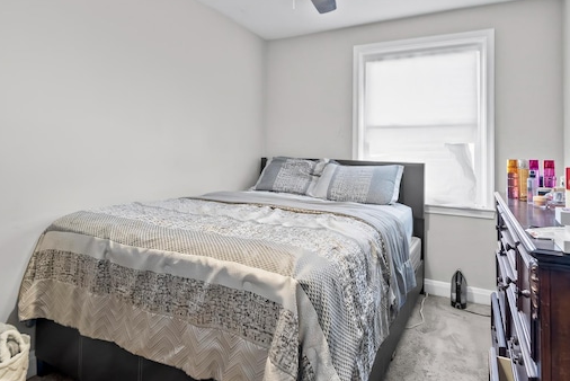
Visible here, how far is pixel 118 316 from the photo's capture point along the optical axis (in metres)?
1.56

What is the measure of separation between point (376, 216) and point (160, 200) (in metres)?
1.66

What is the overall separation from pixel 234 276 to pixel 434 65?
2.86 metres

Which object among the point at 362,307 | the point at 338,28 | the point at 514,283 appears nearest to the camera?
the point at 514,283

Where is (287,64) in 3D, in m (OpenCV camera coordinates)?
(0.03, -1.35, 3.96)

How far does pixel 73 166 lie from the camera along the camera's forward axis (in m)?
2.26

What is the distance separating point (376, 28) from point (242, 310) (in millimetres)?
3149

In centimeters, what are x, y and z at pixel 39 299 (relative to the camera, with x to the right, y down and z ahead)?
(-130, 58, 190)

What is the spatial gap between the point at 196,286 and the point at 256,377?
15.6 inches

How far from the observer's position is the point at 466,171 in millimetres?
3113

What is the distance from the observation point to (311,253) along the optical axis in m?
1.33

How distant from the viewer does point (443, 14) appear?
3200mm

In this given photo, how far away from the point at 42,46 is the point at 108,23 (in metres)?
0.51

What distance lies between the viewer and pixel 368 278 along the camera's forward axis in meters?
1.58

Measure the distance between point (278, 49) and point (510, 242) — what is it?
3340 millimetres

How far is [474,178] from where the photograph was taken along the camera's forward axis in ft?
10.1

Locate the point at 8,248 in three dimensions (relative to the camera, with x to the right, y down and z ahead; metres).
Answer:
(-1.49, 0.32, 1.94)

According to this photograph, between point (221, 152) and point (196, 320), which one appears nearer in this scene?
point (196, 320)

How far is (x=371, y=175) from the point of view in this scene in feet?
9.98

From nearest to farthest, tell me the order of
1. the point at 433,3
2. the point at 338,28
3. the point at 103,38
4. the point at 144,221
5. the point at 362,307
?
the point at 362,307 → the point at 144,221 → the point at 103,38 → the point at 433,3 → the point at 338,28

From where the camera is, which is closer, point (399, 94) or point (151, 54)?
point (151, 54)

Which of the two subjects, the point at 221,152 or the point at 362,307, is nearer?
the point at 362,307

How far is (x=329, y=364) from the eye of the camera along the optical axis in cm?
112
